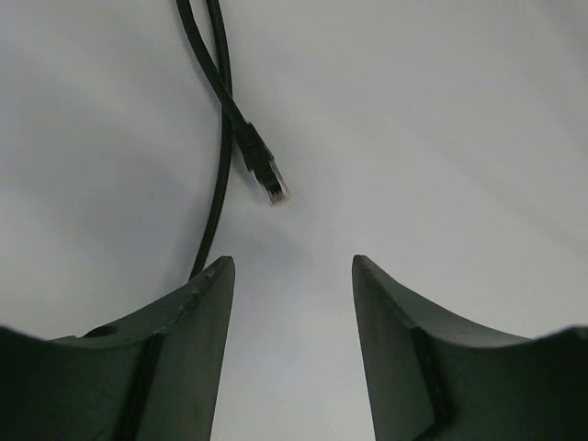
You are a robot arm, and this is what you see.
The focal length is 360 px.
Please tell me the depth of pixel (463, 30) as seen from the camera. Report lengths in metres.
It's about 0.192 m away.
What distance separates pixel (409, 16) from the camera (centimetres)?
About 18.8 cm from the camera.
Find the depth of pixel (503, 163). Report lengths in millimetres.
Around 211 mm.
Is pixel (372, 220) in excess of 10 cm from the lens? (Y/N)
Y.
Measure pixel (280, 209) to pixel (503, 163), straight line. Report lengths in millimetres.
About 134 mm, straight-line.
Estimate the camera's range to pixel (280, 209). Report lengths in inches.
8.1 in.
